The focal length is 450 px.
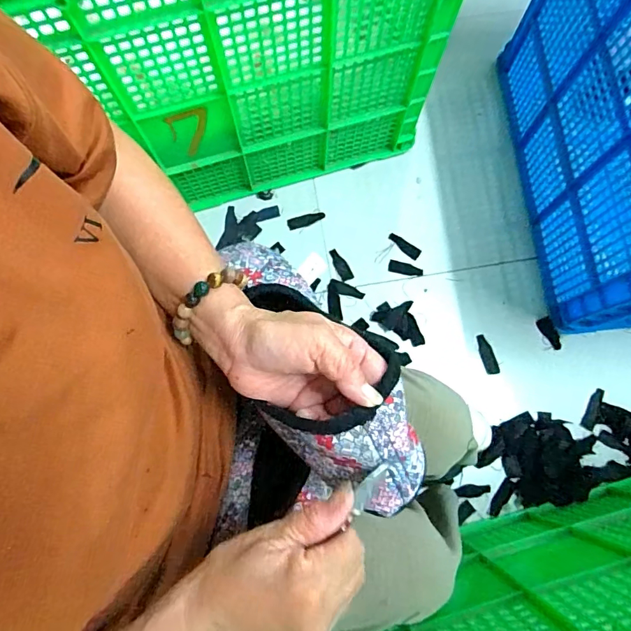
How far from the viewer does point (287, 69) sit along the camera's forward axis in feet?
2.162

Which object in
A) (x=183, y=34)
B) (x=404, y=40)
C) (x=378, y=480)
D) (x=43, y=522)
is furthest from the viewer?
(x=404, y=40)

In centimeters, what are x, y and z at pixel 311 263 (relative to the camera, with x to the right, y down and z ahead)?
(-0.4, -4.7, 41.1)

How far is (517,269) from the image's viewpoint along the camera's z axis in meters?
0.931

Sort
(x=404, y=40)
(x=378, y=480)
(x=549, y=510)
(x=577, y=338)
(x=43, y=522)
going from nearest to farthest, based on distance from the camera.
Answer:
(x=43, y=522) → (x=378, y=480) → (x=404, y=40) → (x=549, y=510) → (x=577, y=338)

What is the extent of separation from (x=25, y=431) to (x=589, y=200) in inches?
33.78

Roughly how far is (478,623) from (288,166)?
79.1cm

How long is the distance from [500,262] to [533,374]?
0.234m

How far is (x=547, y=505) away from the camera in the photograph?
82.0 cm

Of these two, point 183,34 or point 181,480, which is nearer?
point 181,480

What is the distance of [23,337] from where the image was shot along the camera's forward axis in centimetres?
19.6

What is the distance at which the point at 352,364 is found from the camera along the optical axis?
10.73 inches

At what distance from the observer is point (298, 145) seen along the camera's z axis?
84.1 cm

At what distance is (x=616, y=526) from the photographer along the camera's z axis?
0.657 meters

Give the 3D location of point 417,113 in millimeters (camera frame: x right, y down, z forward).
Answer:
(194, -386, 864)

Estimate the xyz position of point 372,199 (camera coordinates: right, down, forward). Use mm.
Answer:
(119, -243, 946)

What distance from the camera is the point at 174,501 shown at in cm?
29.6

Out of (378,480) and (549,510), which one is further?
(549,510)

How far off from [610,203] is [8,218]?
81.1cm

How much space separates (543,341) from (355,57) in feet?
2.078

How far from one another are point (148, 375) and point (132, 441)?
0.115 ft

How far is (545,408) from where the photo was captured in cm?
87.1

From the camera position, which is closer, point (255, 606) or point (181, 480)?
point (255, 606)
